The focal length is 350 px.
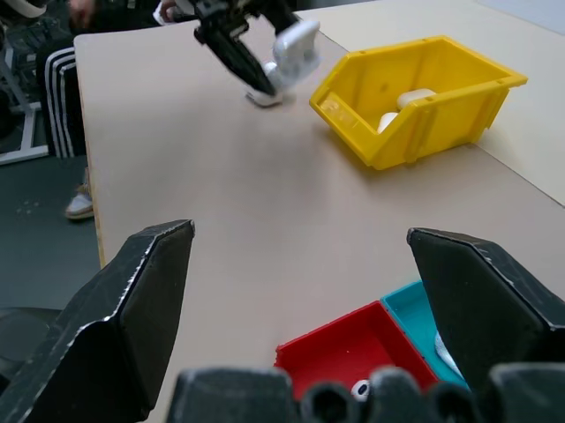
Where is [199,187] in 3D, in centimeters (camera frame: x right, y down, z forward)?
(-7.4, -2.2, 32.9)

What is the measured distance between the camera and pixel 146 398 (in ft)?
0.211

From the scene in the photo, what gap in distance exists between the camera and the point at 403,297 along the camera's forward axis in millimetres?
222

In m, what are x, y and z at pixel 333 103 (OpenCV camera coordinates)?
(0.056, -0.109, 0.352)

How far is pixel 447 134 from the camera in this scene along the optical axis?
335 mm

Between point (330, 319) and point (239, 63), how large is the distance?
224 millimetres

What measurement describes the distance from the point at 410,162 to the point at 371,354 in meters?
0.212

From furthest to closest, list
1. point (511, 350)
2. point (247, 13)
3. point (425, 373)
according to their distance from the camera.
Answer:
point (247, 13), point (425, 373), point (511, 350)

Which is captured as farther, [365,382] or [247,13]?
[247,13]

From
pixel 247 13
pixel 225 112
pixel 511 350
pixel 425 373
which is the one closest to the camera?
pixel 511 350

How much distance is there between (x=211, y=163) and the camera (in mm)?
353

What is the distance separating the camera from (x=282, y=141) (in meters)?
0.381

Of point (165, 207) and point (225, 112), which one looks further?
point (225, 112)

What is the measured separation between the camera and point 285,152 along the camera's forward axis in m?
0.368

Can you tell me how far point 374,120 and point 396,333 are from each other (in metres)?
0.275

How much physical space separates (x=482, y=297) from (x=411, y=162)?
308 mm

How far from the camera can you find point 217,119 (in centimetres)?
41.0

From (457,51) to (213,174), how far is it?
289 millimetres

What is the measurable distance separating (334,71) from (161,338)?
34.2 centimetres

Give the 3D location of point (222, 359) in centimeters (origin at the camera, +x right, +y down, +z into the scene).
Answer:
(-3.5, 9.3, 21.7)

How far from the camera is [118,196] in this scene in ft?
1.048

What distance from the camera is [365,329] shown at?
8.56 inches

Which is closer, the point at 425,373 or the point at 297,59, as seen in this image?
the point at 425,373
